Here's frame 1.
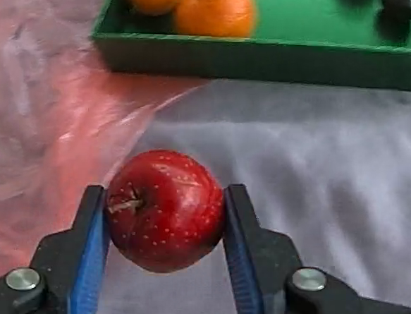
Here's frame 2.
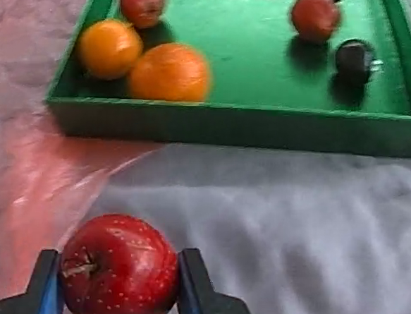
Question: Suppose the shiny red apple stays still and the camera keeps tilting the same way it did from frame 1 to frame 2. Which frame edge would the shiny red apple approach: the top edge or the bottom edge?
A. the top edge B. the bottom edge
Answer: B

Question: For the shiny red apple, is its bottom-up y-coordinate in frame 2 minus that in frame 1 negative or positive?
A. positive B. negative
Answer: B

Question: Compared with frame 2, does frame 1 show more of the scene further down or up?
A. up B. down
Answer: B

